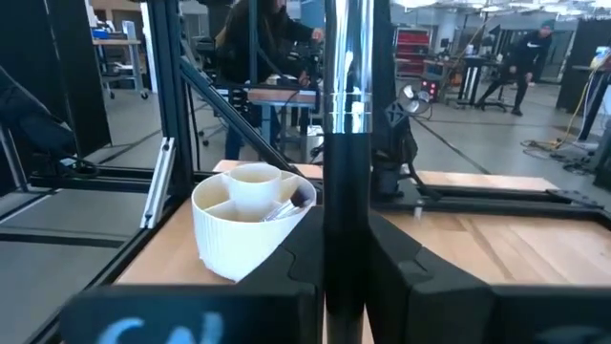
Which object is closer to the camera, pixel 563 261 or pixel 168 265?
pixel 168 265

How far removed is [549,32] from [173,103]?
539.2 cm

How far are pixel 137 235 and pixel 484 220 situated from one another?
555mm

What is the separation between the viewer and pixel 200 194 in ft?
1.246

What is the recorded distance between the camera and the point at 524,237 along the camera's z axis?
485 millimetres

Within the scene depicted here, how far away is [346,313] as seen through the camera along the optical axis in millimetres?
89

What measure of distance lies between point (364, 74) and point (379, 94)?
1.354 feet

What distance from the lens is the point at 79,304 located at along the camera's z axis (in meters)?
0.034

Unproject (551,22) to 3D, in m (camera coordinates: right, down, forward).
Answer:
(3.325, -2.018, 4.160)

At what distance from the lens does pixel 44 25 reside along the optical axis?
2.136 meters

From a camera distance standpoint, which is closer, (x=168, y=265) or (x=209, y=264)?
(x=209, y=264)

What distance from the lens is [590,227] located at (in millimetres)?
517

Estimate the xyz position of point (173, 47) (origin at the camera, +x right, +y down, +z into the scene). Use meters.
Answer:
(-0.206, -0.197, 0.488)

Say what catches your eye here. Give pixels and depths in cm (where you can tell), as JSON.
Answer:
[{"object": "cream divided dish", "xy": [250, 222]}, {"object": "makeup brush", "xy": [345, 143], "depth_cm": 8.4}]

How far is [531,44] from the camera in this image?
168.80 inches

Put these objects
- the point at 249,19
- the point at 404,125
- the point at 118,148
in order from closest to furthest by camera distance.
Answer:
the point at 404,125 → the point at 249,19 → the point at 118,148

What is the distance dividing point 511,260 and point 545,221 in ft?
0.561

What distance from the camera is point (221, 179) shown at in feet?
1.358
